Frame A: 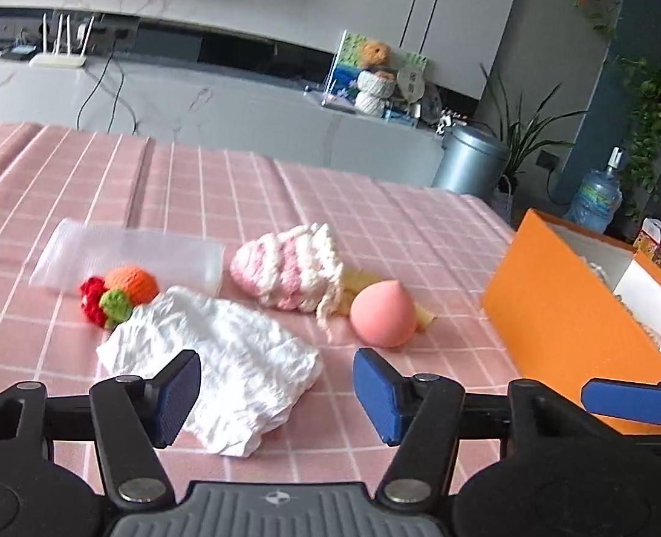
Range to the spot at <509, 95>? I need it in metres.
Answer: About 1.99 m.
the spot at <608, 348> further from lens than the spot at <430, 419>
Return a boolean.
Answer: True
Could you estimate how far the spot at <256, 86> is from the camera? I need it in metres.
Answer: About 1.55 m.
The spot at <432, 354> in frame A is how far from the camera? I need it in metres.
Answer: About 0.38 m.
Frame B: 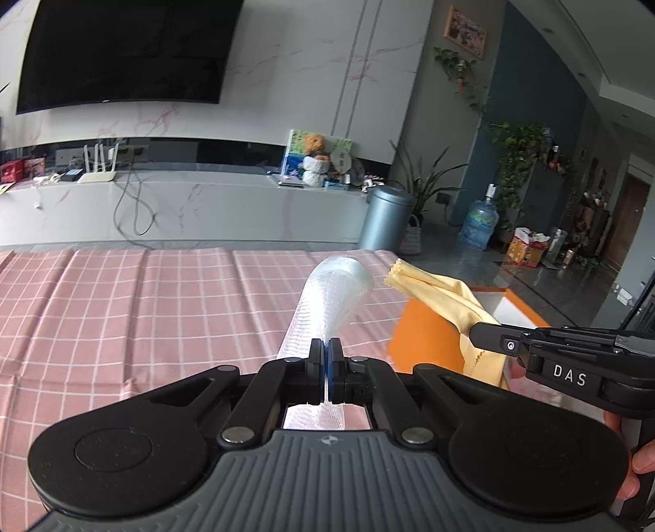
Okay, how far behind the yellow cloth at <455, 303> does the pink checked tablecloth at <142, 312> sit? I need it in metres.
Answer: About 0.18 m.
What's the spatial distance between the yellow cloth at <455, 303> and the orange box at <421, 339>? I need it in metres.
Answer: About 0.18 m.
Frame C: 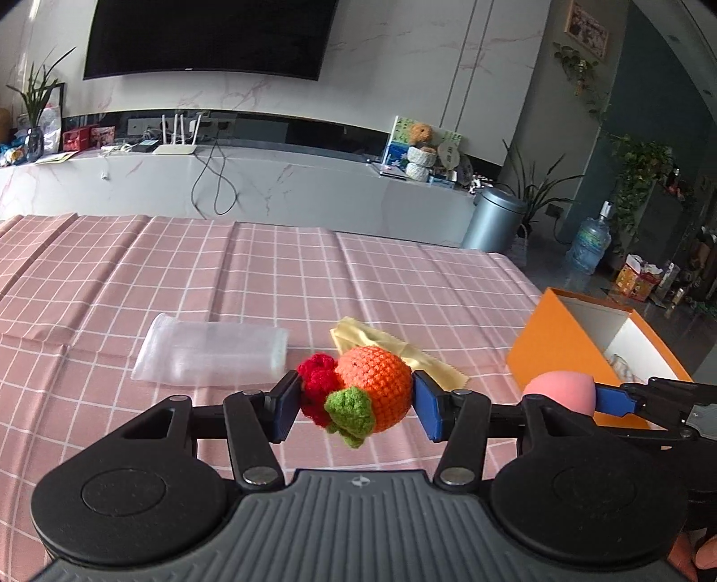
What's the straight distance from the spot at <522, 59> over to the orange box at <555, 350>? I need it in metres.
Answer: About 1.94 m.
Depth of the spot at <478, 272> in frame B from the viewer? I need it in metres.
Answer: About 1.96 m.
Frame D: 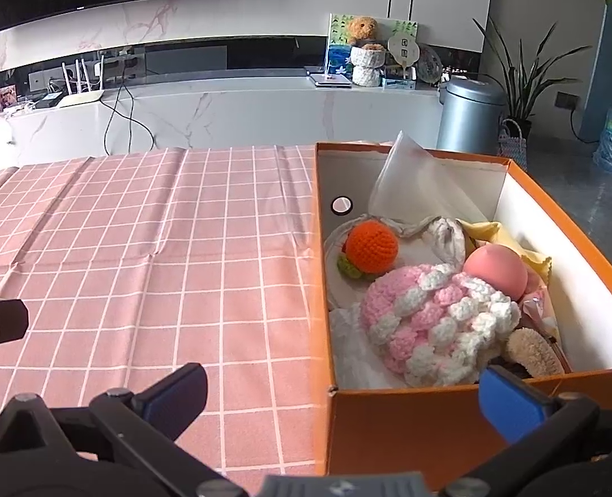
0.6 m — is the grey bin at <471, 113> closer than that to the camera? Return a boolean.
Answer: False
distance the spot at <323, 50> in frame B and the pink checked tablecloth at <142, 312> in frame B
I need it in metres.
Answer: About 1.68 m.
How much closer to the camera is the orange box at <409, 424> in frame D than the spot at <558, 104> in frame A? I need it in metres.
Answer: 1.93 m.
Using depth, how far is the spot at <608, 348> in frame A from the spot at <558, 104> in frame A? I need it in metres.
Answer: About 2.28 m.
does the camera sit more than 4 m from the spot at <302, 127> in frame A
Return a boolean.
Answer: False
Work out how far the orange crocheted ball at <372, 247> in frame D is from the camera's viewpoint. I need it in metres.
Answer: About 0.33 m.
